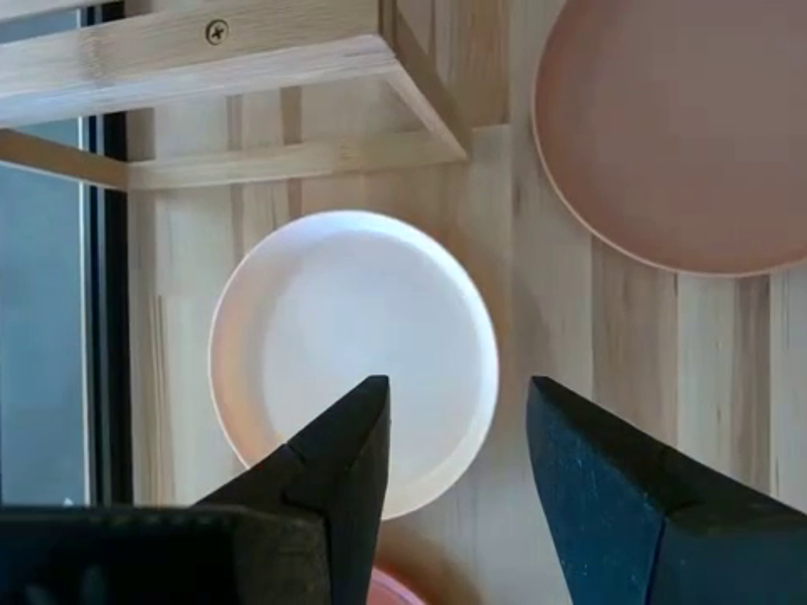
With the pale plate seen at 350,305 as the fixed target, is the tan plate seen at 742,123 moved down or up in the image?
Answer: Down.
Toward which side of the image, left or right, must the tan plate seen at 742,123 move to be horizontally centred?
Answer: Left.
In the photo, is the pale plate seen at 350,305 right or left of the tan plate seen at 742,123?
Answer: Left.
